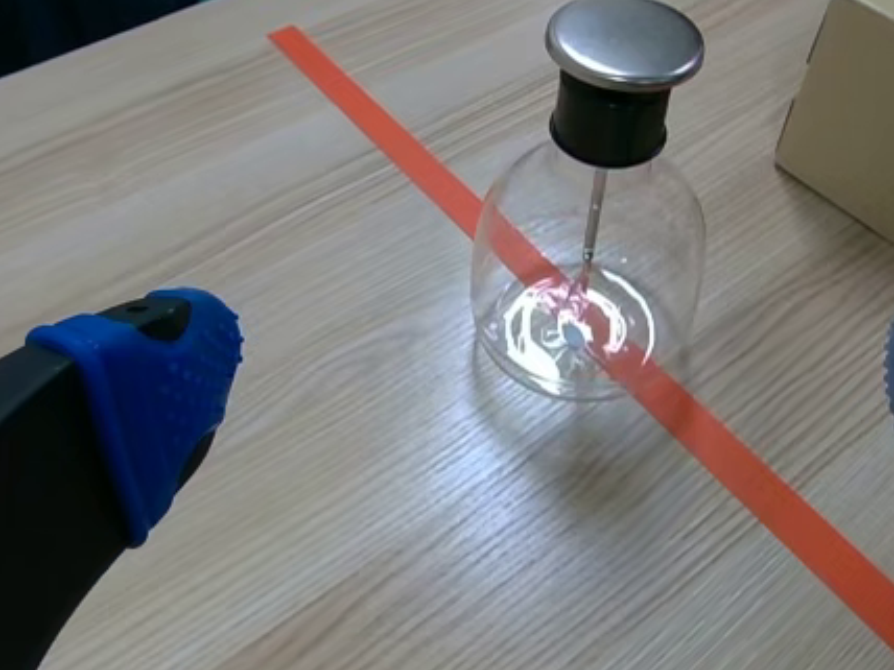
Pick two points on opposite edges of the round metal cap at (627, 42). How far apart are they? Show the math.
Physical size ≈ 4.8 cm
Edge pixels: (546, 42), (702, 42)
Size in the image = 702 − 546 = 156 px
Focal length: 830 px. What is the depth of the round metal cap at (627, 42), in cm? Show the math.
Depth = focal length × physical size / size in the image = 830 × 4.8 / 156 = 25.5 cm
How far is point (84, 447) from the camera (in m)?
0.086
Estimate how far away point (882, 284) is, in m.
0.389
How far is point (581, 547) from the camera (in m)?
0.309
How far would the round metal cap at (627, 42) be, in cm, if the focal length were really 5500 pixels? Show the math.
Depth = focal length × physical size / size in the image = 5500 × 4.8 / 156 = 169.2 cm
